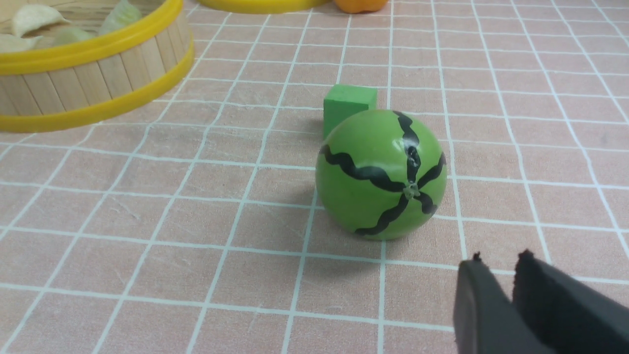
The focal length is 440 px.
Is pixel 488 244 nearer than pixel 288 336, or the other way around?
pixel 288 336

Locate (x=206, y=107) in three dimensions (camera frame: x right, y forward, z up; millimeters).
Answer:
(-104, 397, 69)

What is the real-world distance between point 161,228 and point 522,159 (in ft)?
0.871

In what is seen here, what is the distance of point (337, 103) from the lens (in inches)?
12.99

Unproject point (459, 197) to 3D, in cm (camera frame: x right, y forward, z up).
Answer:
(9.4, 31.1, -0.9)

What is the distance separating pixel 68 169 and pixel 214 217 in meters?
0.129

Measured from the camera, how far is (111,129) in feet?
1.232

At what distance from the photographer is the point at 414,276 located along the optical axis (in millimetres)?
262

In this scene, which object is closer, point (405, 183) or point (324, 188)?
point (405, 183)

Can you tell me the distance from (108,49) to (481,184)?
0.306m

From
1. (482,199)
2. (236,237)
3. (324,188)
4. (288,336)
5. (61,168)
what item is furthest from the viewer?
(61,168)

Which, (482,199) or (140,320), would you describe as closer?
(140,320)

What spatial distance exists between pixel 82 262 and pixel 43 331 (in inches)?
1.81

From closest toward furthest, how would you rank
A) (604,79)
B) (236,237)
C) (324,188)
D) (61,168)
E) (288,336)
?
1. (288,336)
2. (324,188)
3. (236,237)
4. (61,168)
5. (604,79)

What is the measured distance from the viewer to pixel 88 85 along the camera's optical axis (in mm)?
363

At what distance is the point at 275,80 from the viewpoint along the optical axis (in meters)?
0.429

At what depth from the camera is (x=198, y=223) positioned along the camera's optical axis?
11.64 inches

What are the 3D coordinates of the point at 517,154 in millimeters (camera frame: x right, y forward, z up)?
(149, 344, 24)

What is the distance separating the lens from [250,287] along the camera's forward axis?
0.850 feet

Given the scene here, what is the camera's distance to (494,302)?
89 mm

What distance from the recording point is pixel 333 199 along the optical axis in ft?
0.848

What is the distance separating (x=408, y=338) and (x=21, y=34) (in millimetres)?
449

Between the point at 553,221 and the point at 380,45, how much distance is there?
0.272 meters
